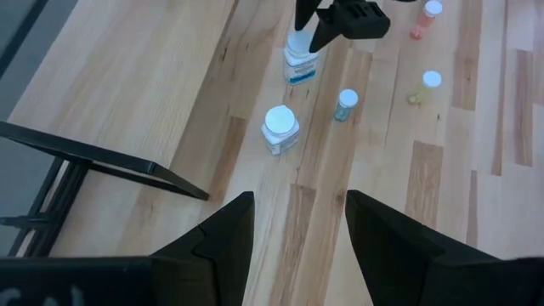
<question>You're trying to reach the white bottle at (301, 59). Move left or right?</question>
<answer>right</answer>
